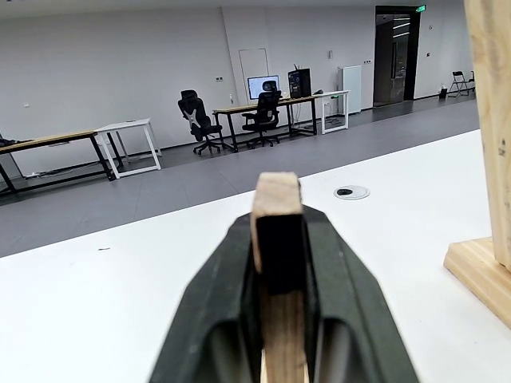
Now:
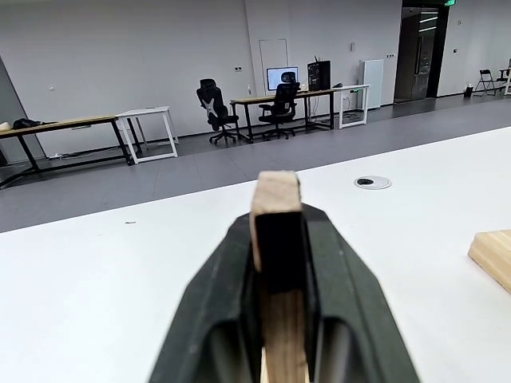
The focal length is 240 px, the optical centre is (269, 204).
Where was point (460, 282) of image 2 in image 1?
[436, 295]
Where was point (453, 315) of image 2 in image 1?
[430, 331]
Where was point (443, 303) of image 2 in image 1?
[421, 319]
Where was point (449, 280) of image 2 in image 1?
[426, 293]
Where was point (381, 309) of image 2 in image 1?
on the gripper
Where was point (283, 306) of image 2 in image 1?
on the gripper
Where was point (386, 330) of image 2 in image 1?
on the gripper
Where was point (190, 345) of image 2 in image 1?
on the gripper
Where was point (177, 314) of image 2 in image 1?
on the gripper
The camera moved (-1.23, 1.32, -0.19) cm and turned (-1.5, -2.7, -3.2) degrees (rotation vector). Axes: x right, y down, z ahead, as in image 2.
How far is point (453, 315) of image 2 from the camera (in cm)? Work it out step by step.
Same point in image 1: (430, 331)
Lens distortion: small
Without the rotation = (430, 331) rotated by (1.5, 2.7, 3.2) degrees = (437, 336)
Shift in y = 336 − 315 = 21 px
Pixels from centre = 336 − 204 = 132 px
Depth = (focal length × move down − pixels from centre × move ahead) / shift = (240 × 1.32 − 132 × (-0.19)) / 21 = (316.8 − (-25.08)) / 21 = 341.88 / 21 = 16.3 cm
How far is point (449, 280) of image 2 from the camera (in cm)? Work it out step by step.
Same point in image 1: (426, 293)
Lens distortion: small
Without the rotation = (426, 293) rotated by (1.5, 2.7, 3.2) degrees = (436, 298)
Shift in y = 298 − 280 = 18 px
Pixels from centre = 298 − 204 = 94 px
Depth = (focal length × move down − pixels from centre × move ahead) / shift = (240 × 1.32 − 94 × (-0.19)) / 18 = (316.8 − (-17.86)) / 18 = 334.66 / 18 = 18.6 cm
